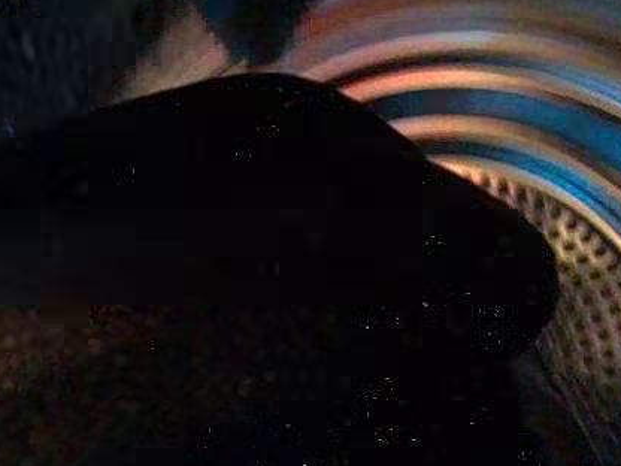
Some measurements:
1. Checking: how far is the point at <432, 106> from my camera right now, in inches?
About 18.0in
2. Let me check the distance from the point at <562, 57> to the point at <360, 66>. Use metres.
About 0.133m
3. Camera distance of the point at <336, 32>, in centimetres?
About 43.2cm
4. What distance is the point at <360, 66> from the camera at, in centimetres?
About 44.8cm
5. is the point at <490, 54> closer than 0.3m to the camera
No
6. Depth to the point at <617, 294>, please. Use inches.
About 17.6in
